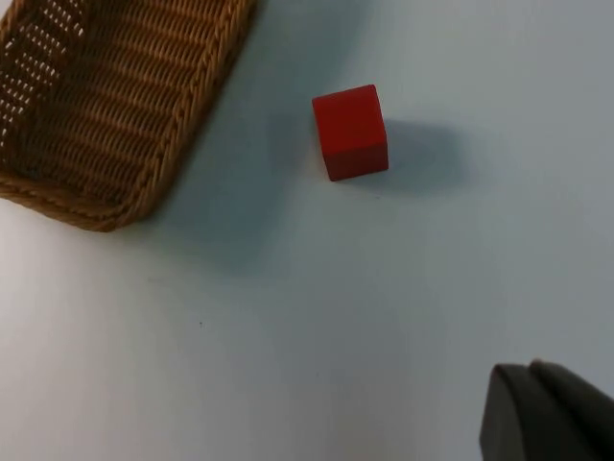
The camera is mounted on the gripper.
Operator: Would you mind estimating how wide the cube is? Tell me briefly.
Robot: The real-world width of the cube is close to 48mm.
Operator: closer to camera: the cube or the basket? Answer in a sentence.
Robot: When the cube and the basket are compared by distance to the camera, the closer is the cube.
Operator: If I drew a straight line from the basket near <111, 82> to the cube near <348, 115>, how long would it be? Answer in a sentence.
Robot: Taking depth into account, the basket near <111, 82> and the cube near <348, 115> are 230mm apart.
